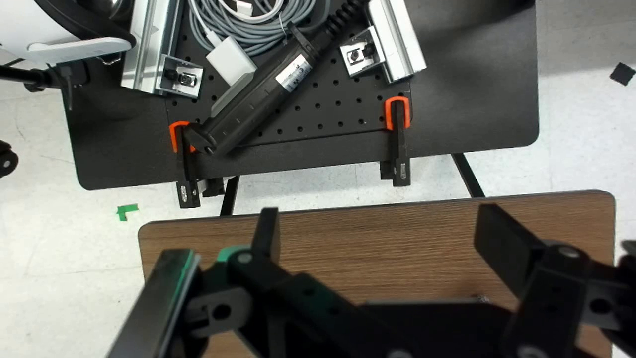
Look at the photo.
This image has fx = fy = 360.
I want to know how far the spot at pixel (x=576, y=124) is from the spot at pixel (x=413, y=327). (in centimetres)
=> That's roughly 132 centimetres.
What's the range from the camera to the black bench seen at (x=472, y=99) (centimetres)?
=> The camera is 46 centimetres from the black bench seen at (x=472, y=99).
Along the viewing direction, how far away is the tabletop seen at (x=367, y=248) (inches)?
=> It's 20 inches away.
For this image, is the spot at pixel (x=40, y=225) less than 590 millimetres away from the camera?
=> no
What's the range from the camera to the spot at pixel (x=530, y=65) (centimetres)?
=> 45 centimetres.
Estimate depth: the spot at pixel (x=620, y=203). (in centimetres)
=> Maybe 116 centimetres.
